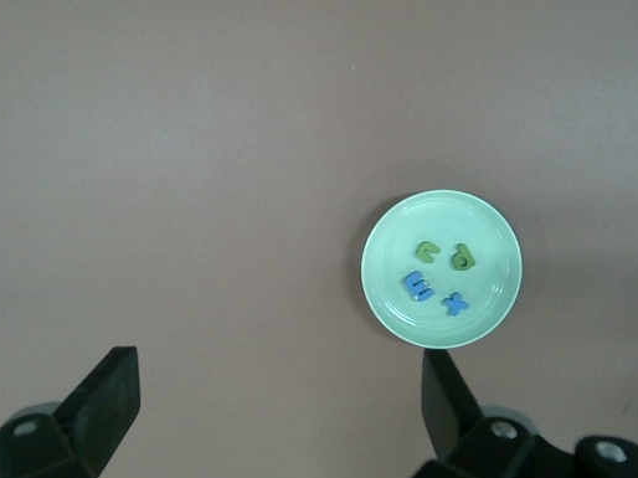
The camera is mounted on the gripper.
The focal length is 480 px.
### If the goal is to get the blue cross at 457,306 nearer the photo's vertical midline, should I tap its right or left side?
Right

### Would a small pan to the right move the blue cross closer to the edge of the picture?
No

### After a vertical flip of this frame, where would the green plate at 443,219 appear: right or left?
Right

